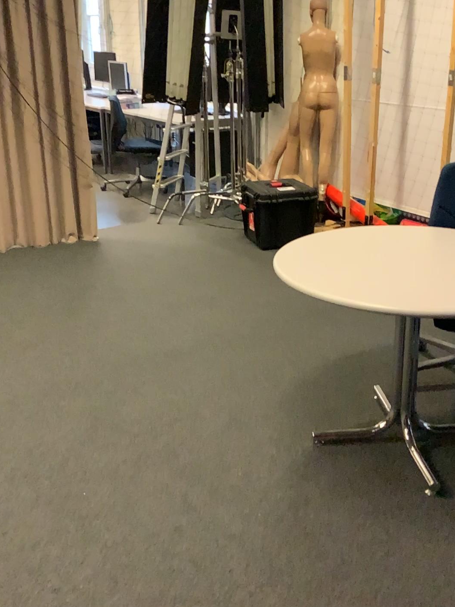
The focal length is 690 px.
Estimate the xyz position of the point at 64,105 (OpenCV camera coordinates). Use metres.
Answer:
(-1.17, -1.41, 4.86)

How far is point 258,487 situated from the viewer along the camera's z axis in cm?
242

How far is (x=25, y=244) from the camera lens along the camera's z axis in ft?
16.5

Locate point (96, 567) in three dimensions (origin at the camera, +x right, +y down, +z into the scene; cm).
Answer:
(-38, 77, 208)

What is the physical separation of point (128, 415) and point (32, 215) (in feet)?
8.48

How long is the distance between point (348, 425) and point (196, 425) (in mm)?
614

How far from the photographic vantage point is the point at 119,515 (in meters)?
2.29

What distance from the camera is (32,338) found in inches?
141

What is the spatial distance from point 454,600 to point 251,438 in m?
0.98

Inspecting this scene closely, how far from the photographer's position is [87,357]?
3.37 meters

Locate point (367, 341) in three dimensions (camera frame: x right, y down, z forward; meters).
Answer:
(0.72, 0.19, 3.52)

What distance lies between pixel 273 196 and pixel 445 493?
289cm

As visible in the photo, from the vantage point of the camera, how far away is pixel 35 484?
2.45 m

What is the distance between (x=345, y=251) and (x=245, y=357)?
1.04m

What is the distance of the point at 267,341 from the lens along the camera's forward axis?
3.53 m

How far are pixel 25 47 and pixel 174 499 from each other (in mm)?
3467

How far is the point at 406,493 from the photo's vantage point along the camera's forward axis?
7.80 feet

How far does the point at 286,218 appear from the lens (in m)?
4.84

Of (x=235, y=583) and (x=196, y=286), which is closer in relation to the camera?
(x=235, y=583)
